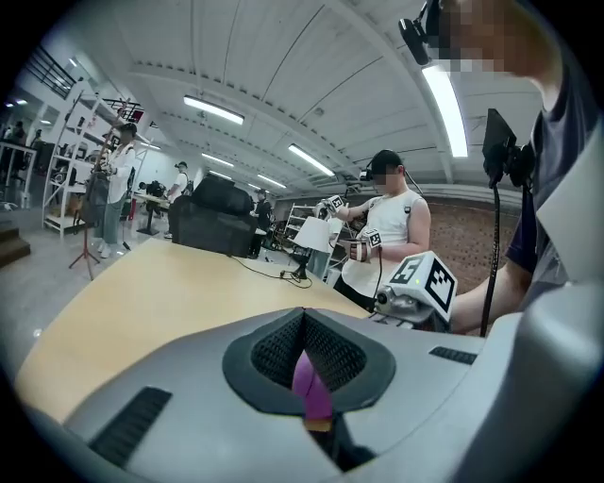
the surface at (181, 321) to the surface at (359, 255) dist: 656 millimetres.
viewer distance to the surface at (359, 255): 617 millimetres.
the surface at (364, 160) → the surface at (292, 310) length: 3515 millimetres.
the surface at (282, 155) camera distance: 3733 millimetres.
